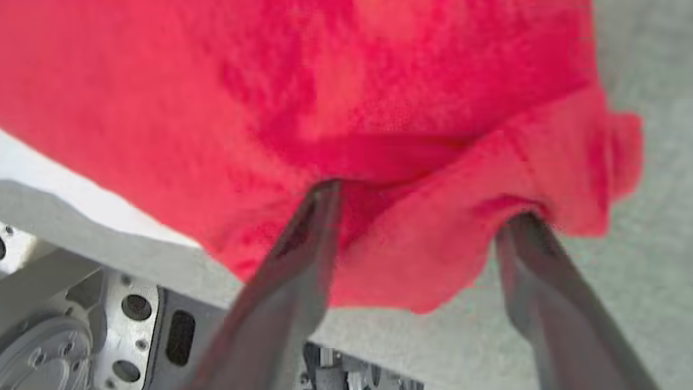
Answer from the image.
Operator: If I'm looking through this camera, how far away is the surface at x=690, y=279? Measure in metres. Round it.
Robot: 0.11 metres or so.
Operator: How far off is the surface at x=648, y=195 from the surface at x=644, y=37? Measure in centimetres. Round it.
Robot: About 4 centimetres.
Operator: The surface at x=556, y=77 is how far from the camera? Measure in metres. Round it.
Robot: 0.09 metres or so.
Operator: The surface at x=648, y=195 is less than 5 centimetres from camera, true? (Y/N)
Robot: N
